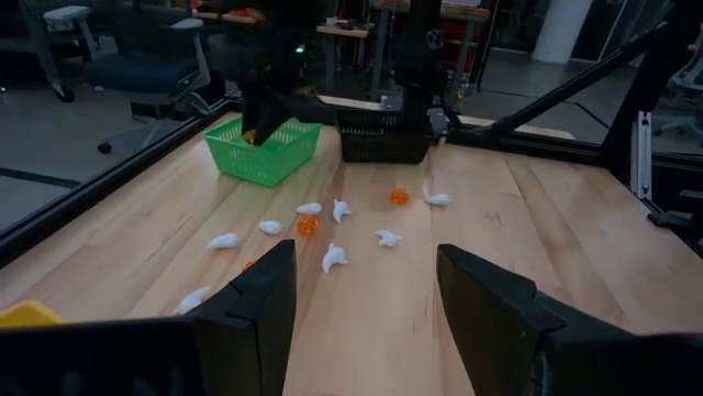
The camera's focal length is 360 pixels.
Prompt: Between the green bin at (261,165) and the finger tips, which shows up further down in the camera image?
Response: In the camera image, the finger tips appear further down.

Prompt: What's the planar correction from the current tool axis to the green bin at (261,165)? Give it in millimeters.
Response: Aligning the claw with the green bin at (261,165) in the gripper's own frame takes 128 millimeters left and 56 millimeters down.

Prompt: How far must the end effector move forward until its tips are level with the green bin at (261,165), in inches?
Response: The axial distance from the jaws to the green bin at (261,165) is 13.5 inches.

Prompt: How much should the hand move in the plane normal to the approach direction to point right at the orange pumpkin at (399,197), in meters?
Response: The in-plane displacement from the gripper axis to the orange pumpkin at (399,197) amounts to 0.049 meters right and 0.103 meters down.

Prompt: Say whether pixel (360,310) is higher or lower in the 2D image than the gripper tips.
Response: Pixel (360,310) is lower in the 2D image.

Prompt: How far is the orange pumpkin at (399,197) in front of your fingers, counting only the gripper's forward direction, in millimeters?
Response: In the gripper's forward direction, the gap from the tips to the orange pumpkin at (399,197) measures 354 millimeters.

